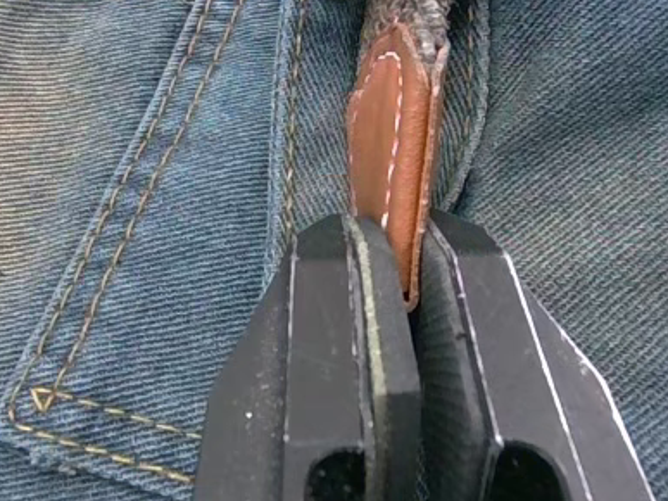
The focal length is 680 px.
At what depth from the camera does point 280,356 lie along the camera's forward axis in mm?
67

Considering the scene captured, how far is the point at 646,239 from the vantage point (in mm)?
94

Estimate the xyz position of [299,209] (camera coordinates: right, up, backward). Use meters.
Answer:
(-0.005, 0.006, -0.108)

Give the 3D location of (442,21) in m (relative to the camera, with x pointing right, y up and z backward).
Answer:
(0.015, 0.032, -0.094)

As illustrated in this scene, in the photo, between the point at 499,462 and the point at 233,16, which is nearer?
the point at 499,462

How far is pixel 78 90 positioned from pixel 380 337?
3.36 inches

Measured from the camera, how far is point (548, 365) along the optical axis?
65 mm

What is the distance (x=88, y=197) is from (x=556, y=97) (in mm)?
78

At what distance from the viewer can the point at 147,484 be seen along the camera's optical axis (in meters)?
0.095

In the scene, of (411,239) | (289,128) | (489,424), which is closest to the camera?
(489,424)

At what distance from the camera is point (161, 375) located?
0.335 ft

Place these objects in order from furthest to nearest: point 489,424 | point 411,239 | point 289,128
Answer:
point 289,128 > point 411,239 > point 489,424

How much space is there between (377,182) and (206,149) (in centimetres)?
3.8

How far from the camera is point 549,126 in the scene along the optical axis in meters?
0.102

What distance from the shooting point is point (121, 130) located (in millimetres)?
121

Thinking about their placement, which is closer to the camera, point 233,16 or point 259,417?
point 259,417

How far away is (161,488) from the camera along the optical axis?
0.095 meters

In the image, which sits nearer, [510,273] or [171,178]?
[510,273]

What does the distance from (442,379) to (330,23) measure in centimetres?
7.0

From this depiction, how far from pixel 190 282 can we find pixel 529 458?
0.063 meters

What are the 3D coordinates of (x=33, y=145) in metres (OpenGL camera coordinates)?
(-0.053, 0.018, -0.120)

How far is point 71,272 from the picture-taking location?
110mm

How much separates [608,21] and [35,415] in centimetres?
10.3
